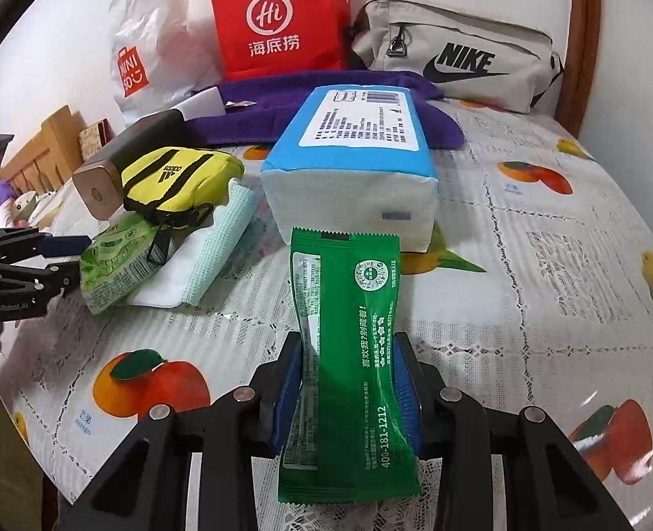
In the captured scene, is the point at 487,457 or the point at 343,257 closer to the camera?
the point at 487,457

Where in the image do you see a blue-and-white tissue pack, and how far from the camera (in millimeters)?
(355, 170), 127 millimeters

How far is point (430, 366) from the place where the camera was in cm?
8.9

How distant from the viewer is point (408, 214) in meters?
0.142

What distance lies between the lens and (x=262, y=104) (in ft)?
1.254

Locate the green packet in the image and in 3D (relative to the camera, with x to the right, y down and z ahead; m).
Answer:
(342,350), at (0.006, 0.034, 0.110)

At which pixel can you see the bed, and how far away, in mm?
[550, 277], 138 mm

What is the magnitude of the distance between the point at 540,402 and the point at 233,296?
16.8 centimetres

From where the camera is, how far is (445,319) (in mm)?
130

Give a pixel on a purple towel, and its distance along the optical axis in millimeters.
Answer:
[257,113], 258 millimeters

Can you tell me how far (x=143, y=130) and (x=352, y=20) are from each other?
0.437m

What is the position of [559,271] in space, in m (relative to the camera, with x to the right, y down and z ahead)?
(0.150, 0.004, 0.139)

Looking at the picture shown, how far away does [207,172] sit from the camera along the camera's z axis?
0.168 metres

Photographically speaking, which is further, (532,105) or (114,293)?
(532,105)

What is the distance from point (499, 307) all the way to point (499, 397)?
5.0 centimetres

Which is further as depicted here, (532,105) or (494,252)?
(532,105)

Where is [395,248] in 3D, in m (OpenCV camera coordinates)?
(0.034, -0.009, 0.138)

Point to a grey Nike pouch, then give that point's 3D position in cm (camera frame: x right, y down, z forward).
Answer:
(457, 58), at (19.5, -32.2, 32.2)

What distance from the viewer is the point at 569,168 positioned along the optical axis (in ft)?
0.746

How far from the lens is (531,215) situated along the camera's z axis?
0.176 meters

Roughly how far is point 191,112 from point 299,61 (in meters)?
0.225

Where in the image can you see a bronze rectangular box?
[109, 173]

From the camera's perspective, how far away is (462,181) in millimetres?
209
